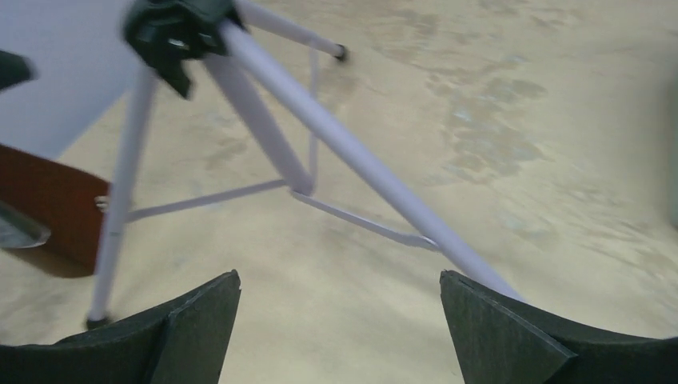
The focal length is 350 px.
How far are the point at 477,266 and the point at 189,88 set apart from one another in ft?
0.580

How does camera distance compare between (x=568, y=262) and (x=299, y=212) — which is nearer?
(x=568, y=262)

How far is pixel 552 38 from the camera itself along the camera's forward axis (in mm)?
400

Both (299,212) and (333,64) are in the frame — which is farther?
(333,64)

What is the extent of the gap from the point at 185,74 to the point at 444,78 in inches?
12.65

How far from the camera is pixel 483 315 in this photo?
0.341ft

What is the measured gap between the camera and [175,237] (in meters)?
0.384

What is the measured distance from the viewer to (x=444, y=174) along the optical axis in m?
0.341

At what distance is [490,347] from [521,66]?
381 millimetres

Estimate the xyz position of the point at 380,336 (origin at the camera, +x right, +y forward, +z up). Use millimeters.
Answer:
(28, 278, -113)

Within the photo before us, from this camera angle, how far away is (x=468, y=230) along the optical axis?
0.306 m

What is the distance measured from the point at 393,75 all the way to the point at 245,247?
0.891 feet

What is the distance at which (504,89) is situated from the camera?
14.90 inches

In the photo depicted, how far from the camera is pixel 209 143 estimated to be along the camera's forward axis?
1.486 feet

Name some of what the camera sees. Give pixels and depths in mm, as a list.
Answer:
- thin lavender tripod legs [352, 152]: 173 mm

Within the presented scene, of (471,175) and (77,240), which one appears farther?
(77,240)

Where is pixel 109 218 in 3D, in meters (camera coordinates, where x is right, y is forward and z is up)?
(-0.170, 0.248, -0.016)

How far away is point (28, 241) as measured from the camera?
0.335 m
